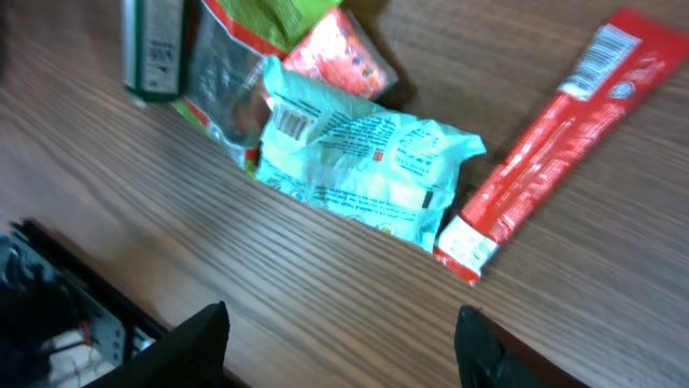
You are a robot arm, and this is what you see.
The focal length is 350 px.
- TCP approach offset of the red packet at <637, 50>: 9.9 centimetres
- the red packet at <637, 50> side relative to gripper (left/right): right
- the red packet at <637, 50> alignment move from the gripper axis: 13.4 centimetres right, 6.5 centimetres up
